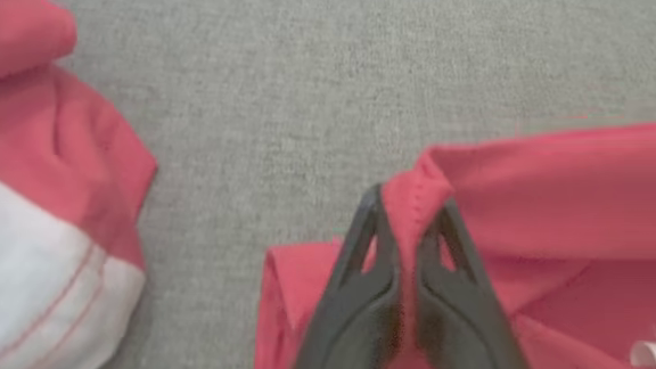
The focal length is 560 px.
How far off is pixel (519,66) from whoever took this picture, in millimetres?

186 millimetres

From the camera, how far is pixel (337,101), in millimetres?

170 millimetres

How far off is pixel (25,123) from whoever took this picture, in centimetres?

13.3 centimetres

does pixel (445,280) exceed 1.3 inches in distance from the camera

Yep

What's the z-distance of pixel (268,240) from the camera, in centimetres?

14.3 centimetres

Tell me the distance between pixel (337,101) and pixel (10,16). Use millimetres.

85 millimetres

